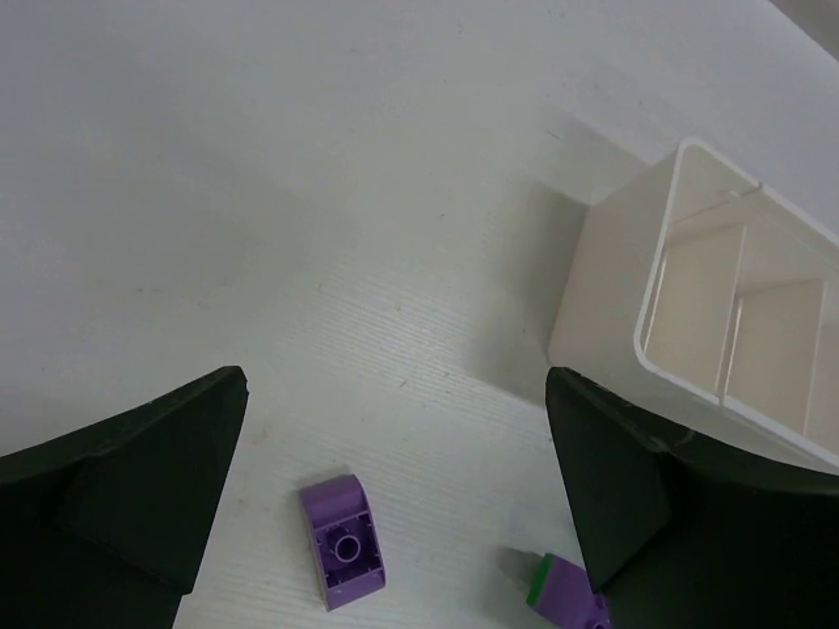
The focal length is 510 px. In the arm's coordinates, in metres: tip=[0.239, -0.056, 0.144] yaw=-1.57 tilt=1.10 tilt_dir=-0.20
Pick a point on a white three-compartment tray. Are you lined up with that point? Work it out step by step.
White three-compartment tray: at (700, 308)
Going straight down, the gripper lands at: (314, 393)
Error right in the image ~ 0.243 m
Error up in the image ~ 0.056 m
Image right, in the arm's axes = (cos(yaw), sin(yaw)) = (cos(-1.57), sin(-1.57)) = (0.001, -1.000)
Image up, in the arm's axes = (-sin(yaw), cos(yaw)) = (1.000, 0.001)
Move = error right * image right + error up * image up = 0.243 * (0.001, -1.000) + 0.056 * (1.000, 0.001) = (0.056, -0.243) m
New position = tip + move = (0.239, -0.056) + (0.056, -0.243) = (0.295, -0.299) m
Length of the move = sqrt(0.056**2 + (-0.243)**2) = 0.249 m
Lined up (within 0.02 m)? 0.249 >= 0.02, so no
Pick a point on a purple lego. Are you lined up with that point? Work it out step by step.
Purple lego: at (342, 531)
Going straight down, the gripper lands at: (314, 393)
Error right in the image ~ 0.013 m
Error up in the image ~ -0.070 m
Image right, in the arm's axes = (cos(yaw), sin(yaw)) = (cos(-1.57), sin(-1.57)) = (0.001, -1.000)
Image up, in the arm's axes = (-sin(yaw), cos(yaw)) = (1.000, 0.001)
Move = error right * image right + error up * image up = 0.013 * (0.001, -1.000) + (-0.070) * (1.000, 0.001) = (-0.070, -0.013) m
New position = tip + move = (0.239, -0.056) + (-0.070, -0.013) = (0.169, -0.069) m
Length of the move = sqrt((-0.070)**2 + (-0.013)**2) = 0.071 m
Lined up (within 0.02 m)? 0.071 >= 0.02, so no
